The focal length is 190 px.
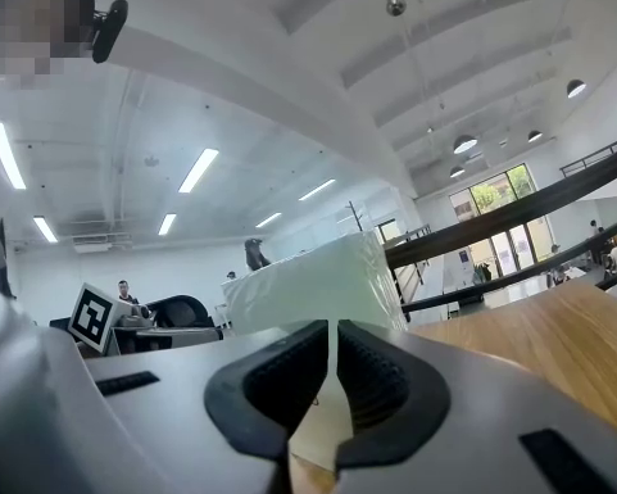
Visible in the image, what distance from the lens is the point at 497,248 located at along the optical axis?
5.417 meters

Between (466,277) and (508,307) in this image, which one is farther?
(466,277)

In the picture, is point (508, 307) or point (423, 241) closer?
point (508, 307)

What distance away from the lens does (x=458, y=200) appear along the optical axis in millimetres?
5795

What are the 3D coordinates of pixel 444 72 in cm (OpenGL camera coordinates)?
(269.7, 355.1, -246.1)

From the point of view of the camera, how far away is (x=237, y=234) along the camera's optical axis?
714.4 centimetres

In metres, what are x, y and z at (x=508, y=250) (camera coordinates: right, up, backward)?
(7.442, -0.347, -5.127)

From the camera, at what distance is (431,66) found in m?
2.321

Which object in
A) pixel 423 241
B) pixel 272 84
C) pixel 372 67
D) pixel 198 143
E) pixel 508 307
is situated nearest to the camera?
pixel 508 307

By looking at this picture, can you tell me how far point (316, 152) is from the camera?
4.638 metres

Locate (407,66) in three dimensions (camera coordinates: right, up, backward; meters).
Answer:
(1.688, 3.229, -2.338)

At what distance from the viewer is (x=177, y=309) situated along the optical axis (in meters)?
0.774

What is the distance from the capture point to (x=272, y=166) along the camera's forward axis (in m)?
4.759

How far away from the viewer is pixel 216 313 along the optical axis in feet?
19.454

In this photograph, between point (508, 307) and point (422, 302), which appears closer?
point (508, 307)

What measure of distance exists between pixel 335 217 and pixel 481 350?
20.249 feet

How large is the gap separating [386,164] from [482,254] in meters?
5.886

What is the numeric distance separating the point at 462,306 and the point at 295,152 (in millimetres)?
7691

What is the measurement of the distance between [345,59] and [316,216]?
4975 mm

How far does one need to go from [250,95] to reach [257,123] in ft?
8.314

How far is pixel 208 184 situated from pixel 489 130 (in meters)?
8.723

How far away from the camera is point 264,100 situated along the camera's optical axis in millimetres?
1126

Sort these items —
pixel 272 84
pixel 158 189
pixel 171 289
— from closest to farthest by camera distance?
pixel 272 84
pixel 158 189
pixel 171 289
